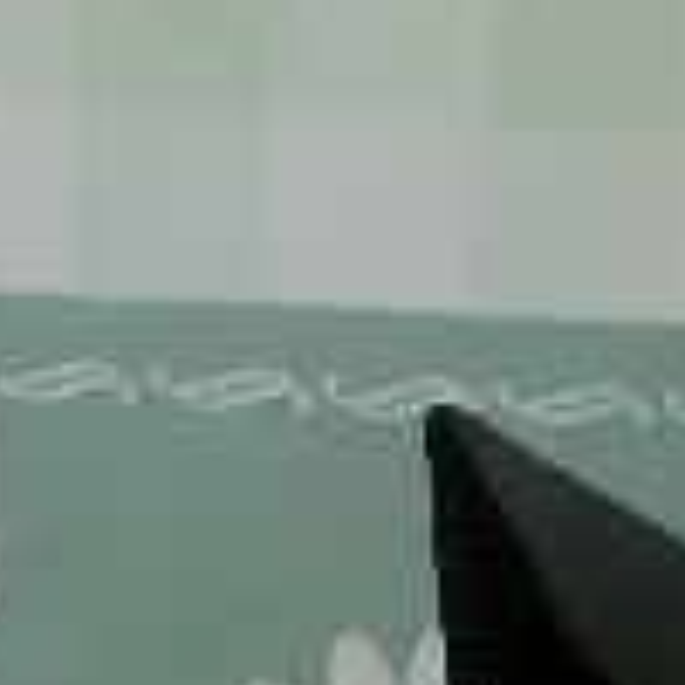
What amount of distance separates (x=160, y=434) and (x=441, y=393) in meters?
0.06

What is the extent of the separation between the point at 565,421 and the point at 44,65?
0.13 metres

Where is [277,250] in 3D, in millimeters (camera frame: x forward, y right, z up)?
(323, -13, 18)

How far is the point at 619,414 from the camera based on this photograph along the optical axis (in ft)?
1.12

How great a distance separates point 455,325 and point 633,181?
45mm

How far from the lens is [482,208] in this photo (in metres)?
0.32

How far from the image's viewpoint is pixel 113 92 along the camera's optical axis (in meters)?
0.31

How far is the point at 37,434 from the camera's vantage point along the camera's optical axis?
0.33 meters

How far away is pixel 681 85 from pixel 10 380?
143 mm

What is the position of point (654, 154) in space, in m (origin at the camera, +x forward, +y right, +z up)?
(0.321, 0.060, 0.037)

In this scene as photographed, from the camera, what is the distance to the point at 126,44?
1.004ft

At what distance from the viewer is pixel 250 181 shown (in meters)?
0.32

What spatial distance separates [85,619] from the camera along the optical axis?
34.7 centimetres

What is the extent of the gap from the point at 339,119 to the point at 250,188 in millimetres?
22

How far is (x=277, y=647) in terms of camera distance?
0.35 meters

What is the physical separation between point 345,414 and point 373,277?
0.03m

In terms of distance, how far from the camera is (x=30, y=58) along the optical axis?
0.31m

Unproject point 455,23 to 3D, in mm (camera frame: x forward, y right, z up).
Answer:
(309, 21, 60)
